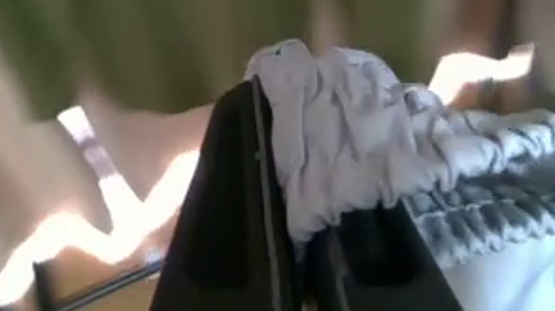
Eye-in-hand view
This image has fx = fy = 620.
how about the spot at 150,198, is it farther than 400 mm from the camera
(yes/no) Yes.
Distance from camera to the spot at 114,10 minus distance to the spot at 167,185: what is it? About -449 mm.
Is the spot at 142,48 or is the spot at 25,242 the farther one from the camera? The spot at 25,242.
